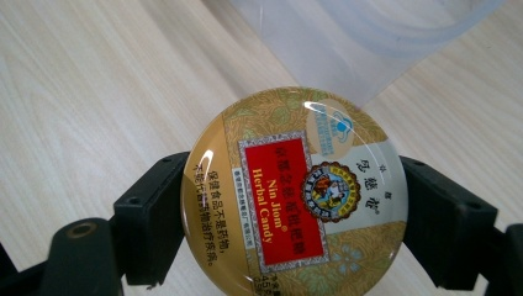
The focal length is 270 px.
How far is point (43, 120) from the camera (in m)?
0.197
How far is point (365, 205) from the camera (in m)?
0.069
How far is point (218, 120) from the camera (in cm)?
7.2
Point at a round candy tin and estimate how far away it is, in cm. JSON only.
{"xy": [295, 185], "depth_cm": 7.0}
